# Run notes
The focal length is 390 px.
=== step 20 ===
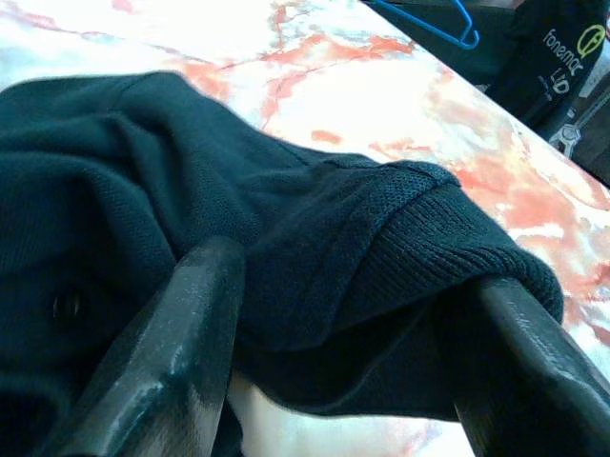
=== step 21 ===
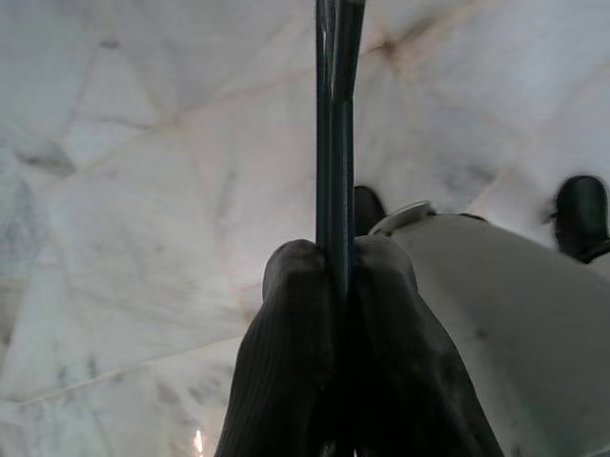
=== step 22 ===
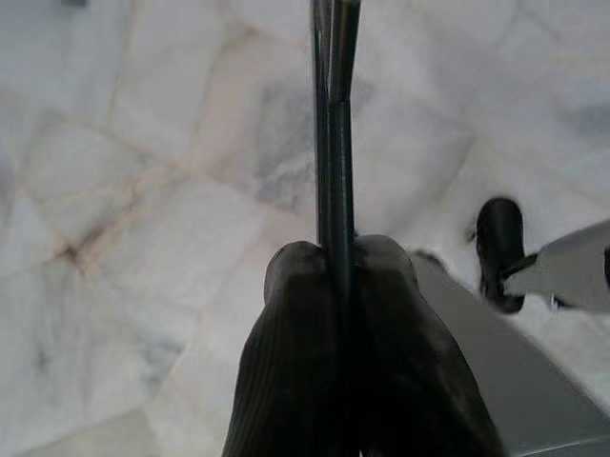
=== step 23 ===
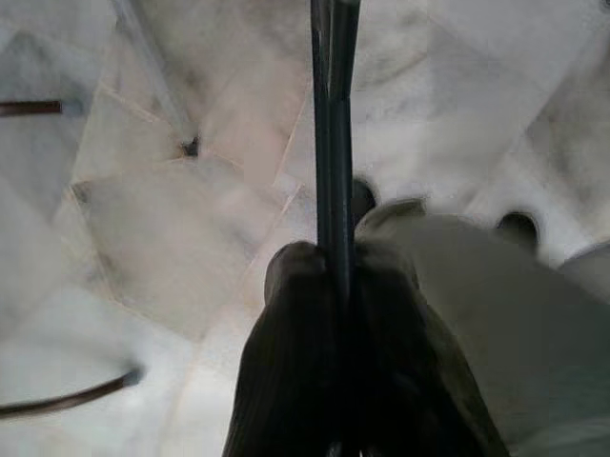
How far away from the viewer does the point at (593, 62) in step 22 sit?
Measured from the camera, the point at (593, 62) in step 22 is 59.0cm away.
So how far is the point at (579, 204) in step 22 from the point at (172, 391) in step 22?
The distance from the point at (579, 204) in step 22 to the point at (172, 391) in step 22 is 76.5cm.
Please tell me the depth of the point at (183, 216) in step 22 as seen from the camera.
Relative to the camera, the point at (183, 216) in step 22 sits at a depth of 65.7cm.
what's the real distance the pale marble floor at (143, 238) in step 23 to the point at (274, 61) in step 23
The segment joining the pale marble floor at (143, 238) in step 23 and the point at (274, 61) in step 23 has a length of 36.1cm.
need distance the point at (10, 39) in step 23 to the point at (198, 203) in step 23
The Euclidean distance from the point at (10, 39) in step 23 to the point at (198, 203) in step 23 measures 39.3cm.
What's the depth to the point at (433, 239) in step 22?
The point at (433, 239) in step 22 has a depth from the camera of 63.8cm.
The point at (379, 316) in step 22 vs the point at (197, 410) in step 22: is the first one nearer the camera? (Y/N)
Y
